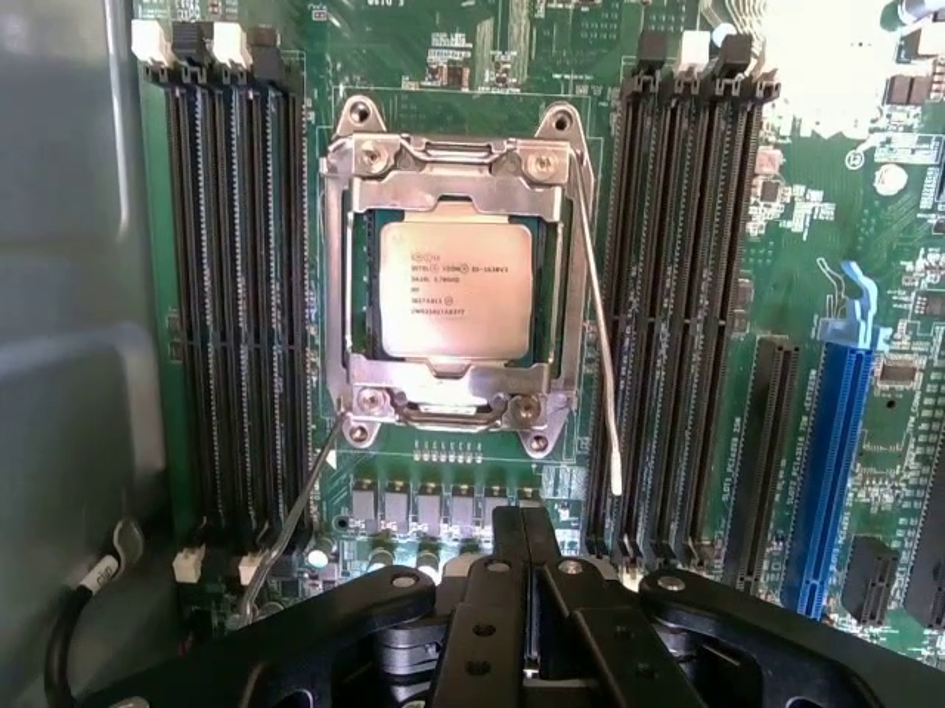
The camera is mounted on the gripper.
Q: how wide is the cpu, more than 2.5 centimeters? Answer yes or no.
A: Yes.
